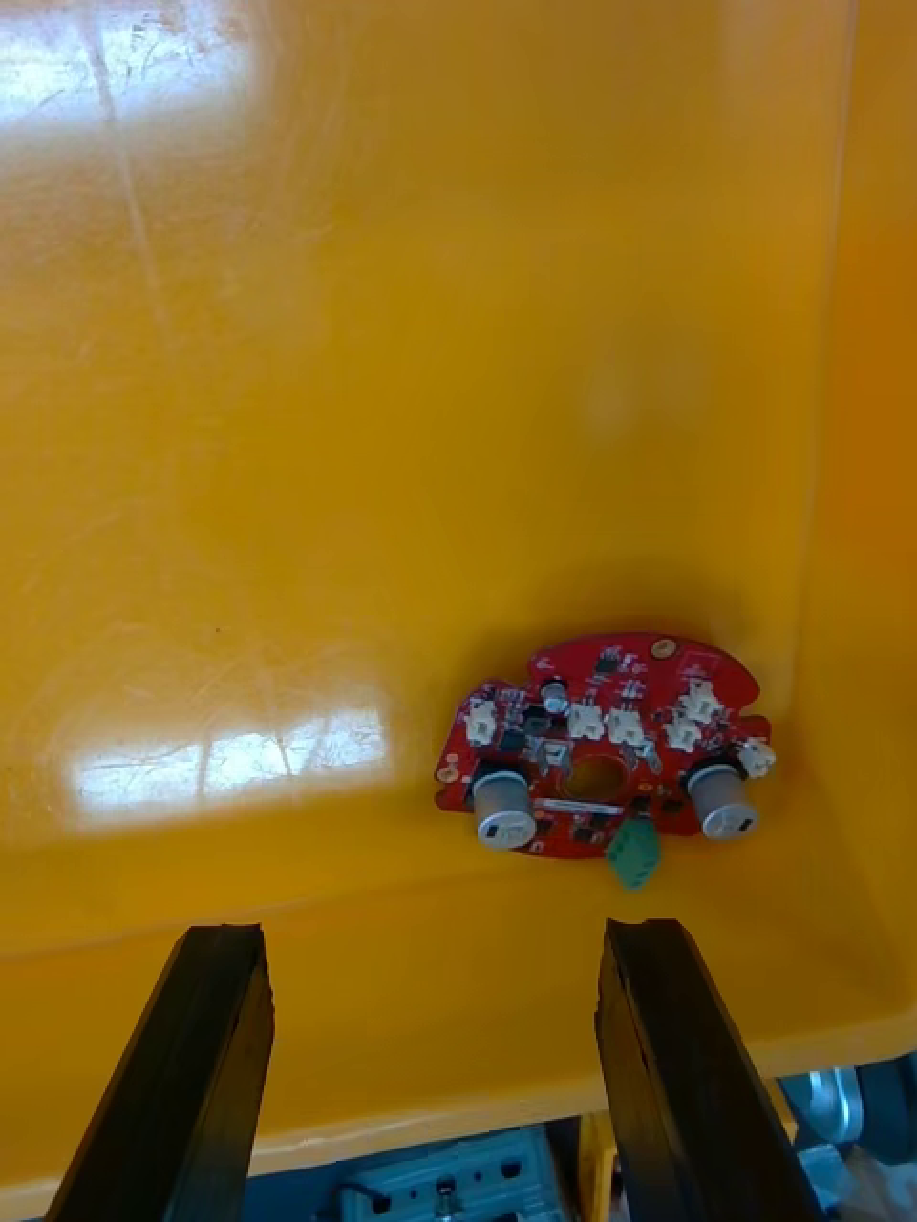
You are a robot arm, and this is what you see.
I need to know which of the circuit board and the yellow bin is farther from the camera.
The circuit board

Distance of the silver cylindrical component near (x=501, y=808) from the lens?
19.8 cm

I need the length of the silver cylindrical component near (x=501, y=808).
2.1 cm

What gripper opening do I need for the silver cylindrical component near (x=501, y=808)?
1.4 cm

